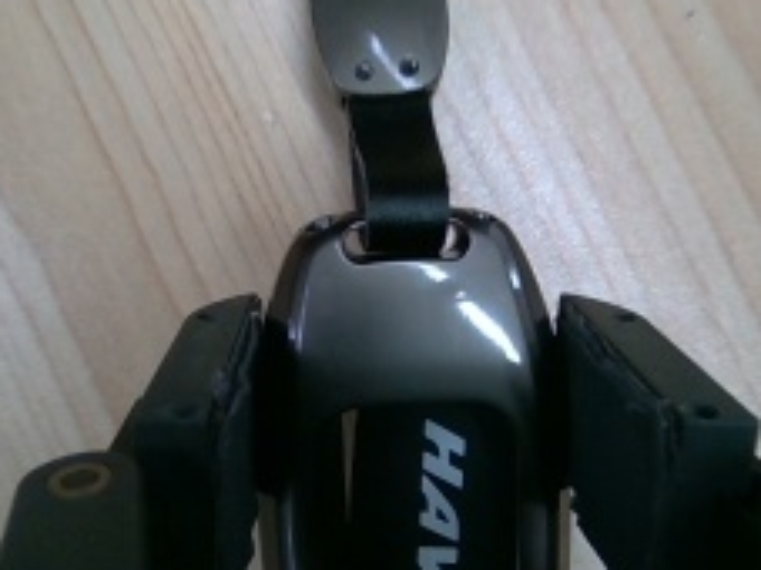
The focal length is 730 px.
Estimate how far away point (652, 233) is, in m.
0.12
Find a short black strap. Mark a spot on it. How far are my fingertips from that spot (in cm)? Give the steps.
Where the fingertips would meet: pixel (404, 367), depth ≈ 11.2 cm
Short black strap: pixel (400, 169), depth ≈ 8.4 cm
Ahead = object depth - fingertip depth = 8.4 - 11.2 = -2.8 cm
Right of the fingertips ≈ -0.3 cm
Down from the fingertips ≈ -2.5 cm
Straight-line distance = sqrt(ahead^2 + right^2 + down^2) = sqrt((-2.8)^2 + (-0.3)^2 + (-2.5)^2) = 3.8 cm
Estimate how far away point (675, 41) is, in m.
0.12
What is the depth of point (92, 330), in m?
0.12
